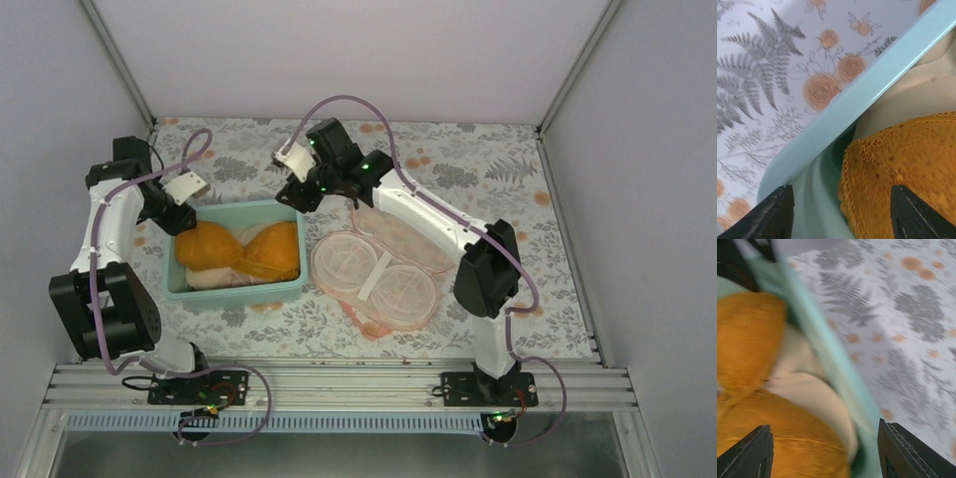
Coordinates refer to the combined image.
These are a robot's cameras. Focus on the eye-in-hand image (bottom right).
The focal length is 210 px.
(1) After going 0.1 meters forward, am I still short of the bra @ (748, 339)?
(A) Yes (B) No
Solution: (A) Yes
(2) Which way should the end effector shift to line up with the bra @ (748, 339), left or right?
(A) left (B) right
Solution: (A) left
